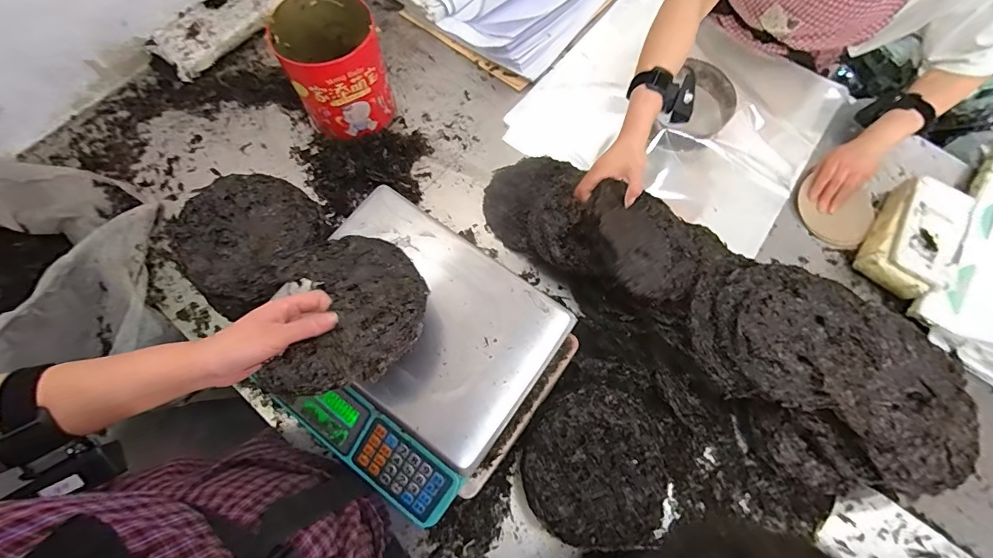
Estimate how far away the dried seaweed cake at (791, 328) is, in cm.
59.1
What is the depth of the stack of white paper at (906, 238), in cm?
73.5
